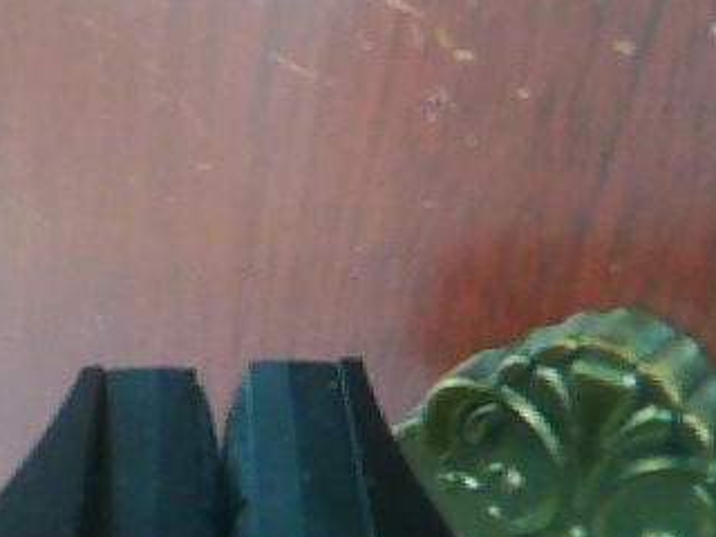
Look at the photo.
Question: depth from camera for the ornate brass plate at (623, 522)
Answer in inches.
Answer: 4.9 in

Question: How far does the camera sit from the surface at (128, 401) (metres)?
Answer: 0.103 m

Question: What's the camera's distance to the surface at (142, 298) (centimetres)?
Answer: 18.0 cm

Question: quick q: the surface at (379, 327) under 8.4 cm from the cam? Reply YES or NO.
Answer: NO

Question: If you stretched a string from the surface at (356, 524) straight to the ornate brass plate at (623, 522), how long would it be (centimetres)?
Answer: 4.6 cm

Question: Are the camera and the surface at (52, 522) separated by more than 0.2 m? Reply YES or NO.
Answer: NO

